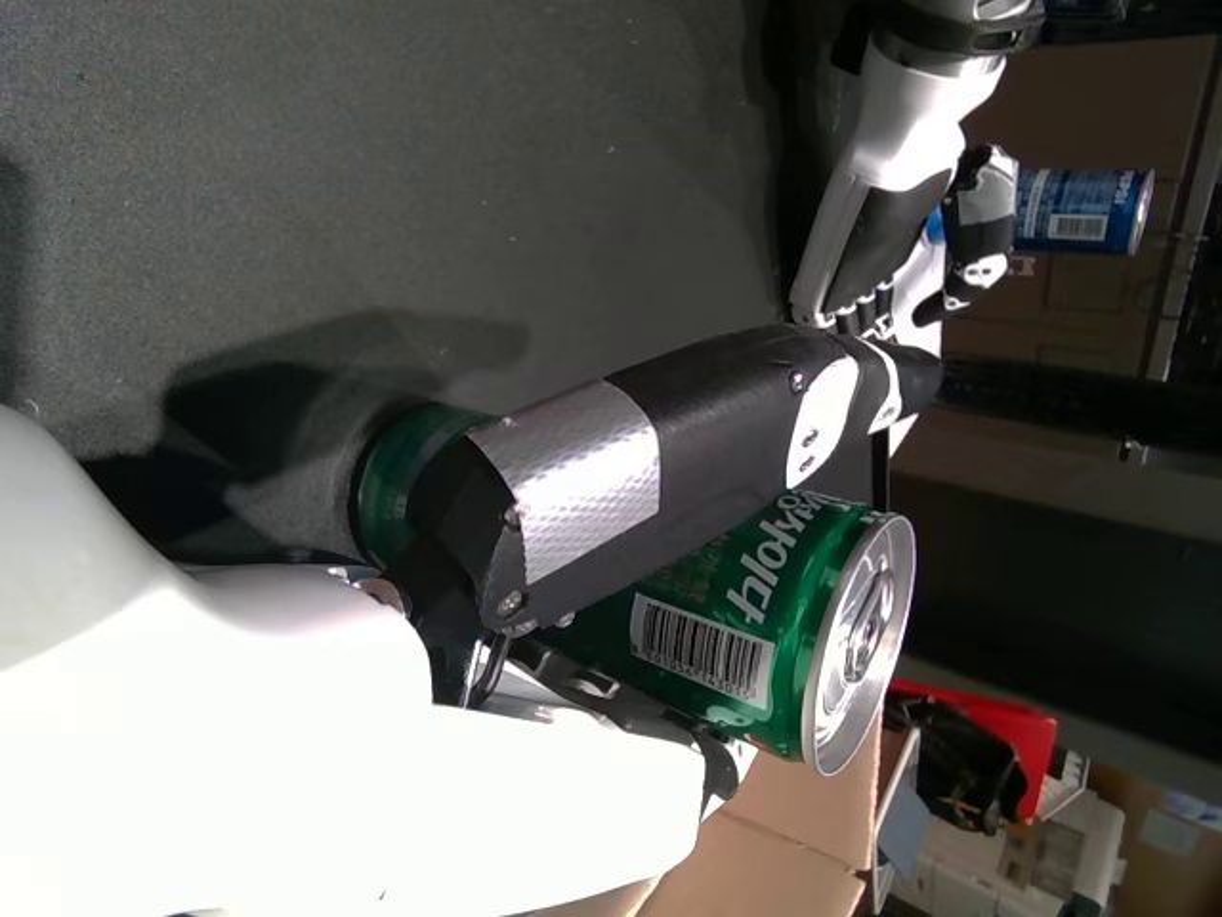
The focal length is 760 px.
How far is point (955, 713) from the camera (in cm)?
179.9
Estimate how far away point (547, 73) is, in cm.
22.4
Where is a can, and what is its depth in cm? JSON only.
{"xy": [1072, 211], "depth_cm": 48.1}
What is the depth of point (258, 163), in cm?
16.2
